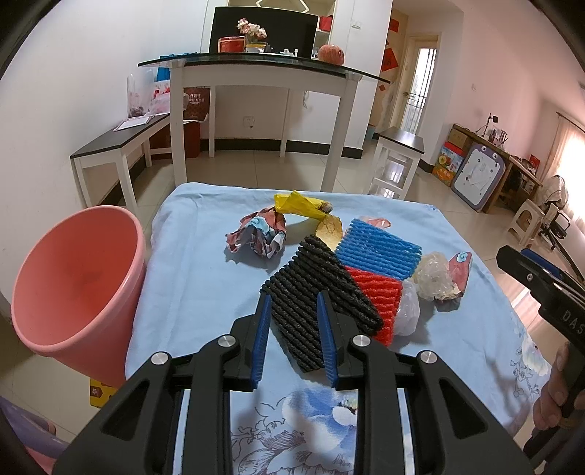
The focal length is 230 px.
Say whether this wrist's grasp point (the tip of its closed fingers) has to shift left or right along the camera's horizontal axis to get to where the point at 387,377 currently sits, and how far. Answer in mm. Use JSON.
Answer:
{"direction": "right", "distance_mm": 30}

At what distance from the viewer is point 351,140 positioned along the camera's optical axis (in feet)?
6.576

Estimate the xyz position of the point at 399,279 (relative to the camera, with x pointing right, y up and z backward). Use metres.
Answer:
(0.088, -0.032, -0.169)

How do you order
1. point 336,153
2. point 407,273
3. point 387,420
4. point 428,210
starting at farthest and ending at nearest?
point 336,153 > point 428,210 > point 407,273 > point 387,420

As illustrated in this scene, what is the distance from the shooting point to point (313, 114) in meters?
1.741

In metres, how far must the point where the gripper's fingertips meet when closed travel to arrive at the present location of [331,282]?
0.048

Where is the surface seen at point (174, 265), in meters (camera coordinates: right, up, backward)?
(-0.130, -0.028, -0.220)

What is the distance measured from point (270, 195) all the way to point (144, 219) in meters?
0.996

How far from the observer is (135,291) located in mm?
172

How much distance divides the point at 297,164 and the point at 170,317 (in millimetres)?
1704

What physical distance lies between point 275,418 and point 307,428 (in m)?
0.026

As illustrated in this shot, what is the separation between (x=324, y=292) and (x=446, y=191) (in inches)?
101.52

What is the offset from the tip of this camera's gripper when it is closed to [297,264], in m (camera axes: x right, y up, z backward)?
(0.004, 0.014, -0.059)

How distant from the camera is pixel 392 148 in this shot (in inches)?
48.09

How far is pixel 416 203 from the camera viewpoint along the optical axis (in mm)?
408

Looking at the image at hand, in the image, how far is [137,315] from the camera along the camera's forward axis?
164 mm

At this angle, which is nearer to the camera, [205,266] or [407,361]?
[407,361]

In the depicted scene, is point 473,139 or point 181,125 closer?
point 181,125

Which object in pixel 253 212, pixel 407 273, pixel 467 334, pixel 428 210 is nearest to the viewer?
pixel 407 273

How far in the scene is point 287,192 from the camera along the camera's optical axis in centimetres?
34.5

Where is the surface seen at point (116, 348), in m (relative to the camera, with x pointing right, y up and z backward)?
(-0.168, -0.102, -0.146)

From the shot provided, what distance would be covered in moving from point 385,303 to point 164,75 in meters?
1.940

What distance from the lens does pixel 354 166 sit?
6.316 feet

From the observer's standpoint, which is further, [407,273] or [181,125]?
[181,125]

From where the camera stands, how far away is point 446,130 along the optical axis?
2008 millimetres

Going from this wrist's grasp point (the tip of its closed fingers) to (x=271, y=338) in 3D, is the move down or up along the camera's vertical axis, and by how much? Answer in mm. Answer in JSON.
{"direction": "down", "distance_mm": 51}

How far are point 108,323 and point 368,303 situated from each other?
8.24 inches
